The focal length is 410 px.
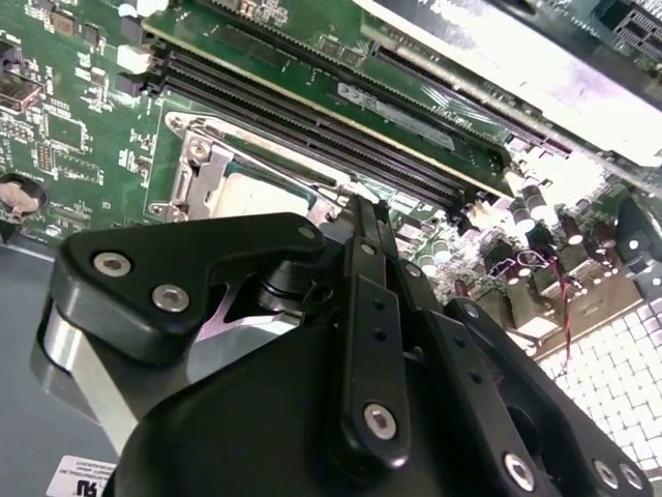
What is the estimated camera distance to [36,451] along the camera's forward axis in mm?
180

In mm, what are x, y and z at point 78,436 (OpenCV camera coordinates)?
(-118, 89, 190)

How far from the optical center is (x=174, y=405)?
5.9cm

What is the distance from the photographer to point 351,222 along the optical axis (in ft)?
0.466

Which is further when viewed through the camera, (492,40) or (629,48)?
(629,48)

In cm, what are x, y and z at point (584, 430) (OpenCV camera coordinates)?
(5.5, 4.0, 8.7)

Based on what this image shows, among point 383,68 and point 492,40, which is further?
point 383,68

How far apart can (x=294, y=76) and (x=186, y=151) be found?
2.70 inches

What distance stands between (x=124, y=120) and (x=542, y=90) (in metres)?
0.161

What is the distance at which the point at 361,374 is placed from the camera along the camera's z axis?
70mm

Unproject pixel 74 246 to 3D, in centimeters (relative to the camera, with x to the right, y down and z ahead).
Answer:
(-4.5, 0.0, 7.1)

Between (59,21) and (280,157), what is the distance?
93mm

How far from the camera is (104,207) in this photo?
0.212 meters

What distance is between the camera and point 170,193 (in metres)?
0.201

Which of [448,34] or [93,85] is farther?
[93,85]

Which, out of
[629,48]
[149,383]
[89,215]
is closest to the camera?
[149,383]

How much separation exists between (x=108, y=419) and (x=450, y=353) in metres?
0.066

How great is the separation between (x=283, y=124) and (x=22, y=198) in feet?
0.469

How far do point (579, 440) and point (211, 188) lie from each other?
0.534 feet

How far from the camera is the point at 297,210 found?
0.193 m

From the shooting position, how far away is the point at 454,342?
9.0 cm

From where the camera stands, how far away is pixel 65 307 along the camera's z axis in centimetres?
6.9

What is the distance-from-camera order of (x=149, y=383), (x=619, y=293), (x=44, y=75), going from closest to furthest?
(x=149, y=383) < (x=44, y=75) < (x=619, y=293)
